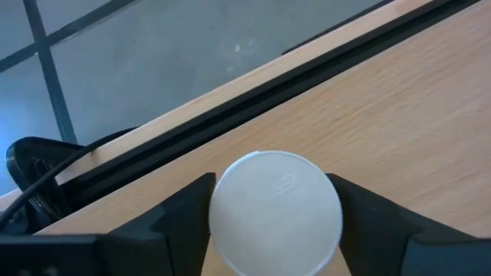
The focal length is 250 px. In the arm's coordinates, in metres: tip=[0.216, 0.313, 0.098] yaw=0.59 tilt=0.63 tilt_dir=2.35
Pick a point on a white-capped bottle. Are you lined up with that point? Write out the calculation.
White-capped bottle: at (276, 211)
Where the gripper would land if it went straight down: (270, 183)
Offset right in the image ≈ 0.003 m
Offset up in the image ≈ -0.012 m
Image right, in the arm's axes = (cos(yaw), sin(yaw)) = (cos(0.59), sin(0.59)) = (0.831, 0.556)
Image up, in the arm's axes = (-sin(yaw), cos(yaw)) = (-0.556, 0.831)
Move = offset right × image right + offset up × image up = 0.003 × (0.831, 0.556) + (-0.012) × (-0.556, 0.831) = (0.009, -0.008) m
New position = tip + move = (0.216, 0.313) + (0.009, -0.008) = (0.225, 0.305) m
Distance to move = √(0.009² + (-0.008)²) = 0.012 m
Lined up (within 0.02 m)? 0.012 < 0.02, so yes
